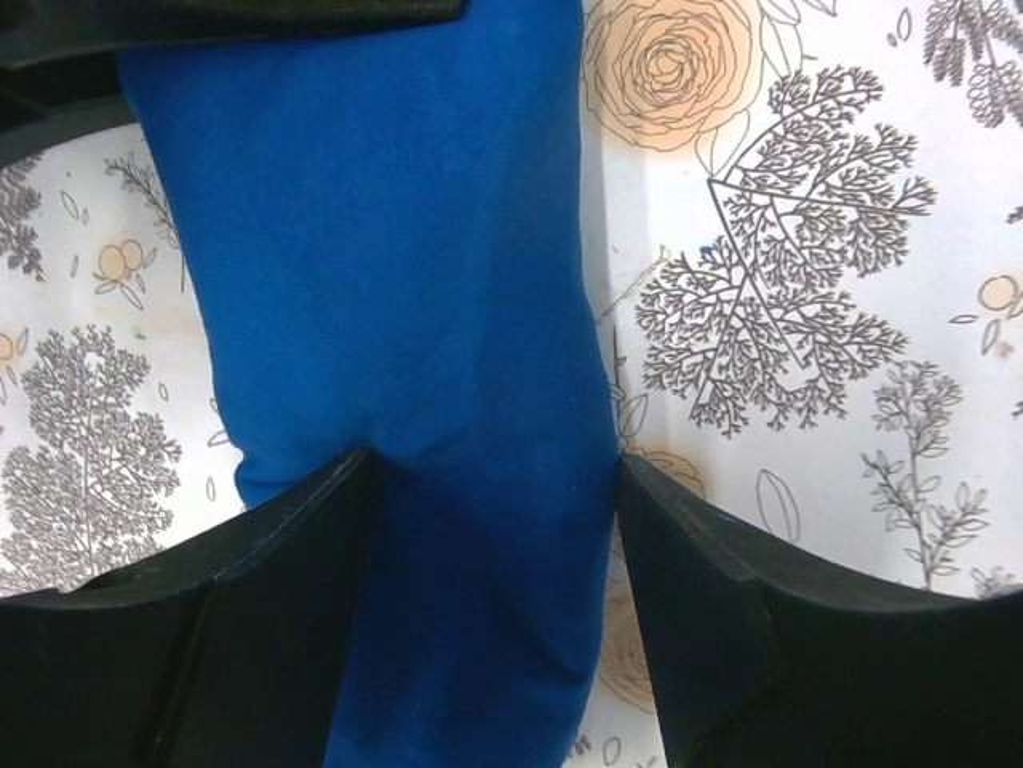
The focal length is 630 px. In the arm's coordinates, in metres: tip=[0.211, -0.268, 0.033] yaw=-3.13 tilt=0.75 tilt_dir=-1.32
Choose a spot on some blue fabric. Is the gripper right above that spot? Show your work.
Blue fabric: at (374, 191)
Going straight down, the gripper lands at: (493, 465)
Error right in the picture ≈ -0.022 m
Error up in the picture ≈ 0.061 m
Picture right, in the arm's axes = (cos(yaw), sin(yaw)) = (cos(-3.13), sin(-3.13)) = (-1.000, -0.012)
Picture up, in the arm's axes = (-sin(yaw), cos(yaw)) = (0.012, -1.000)
Move = error right × picture right + error up × picture up = -0.022 × (-1.000, -0.012) + 0.061 × (0.012, -1.000) = (0.023, -0.061) m
New position = tip + move = (0.211, -0.268) + (0.023, -0.061) = (0.234, -0.329) m
Distance to move = √(0.023² + (-0.061)²) = 0.065 m
Lined up (within 0.02 m)? 0.065 ≥ 0.02, so no
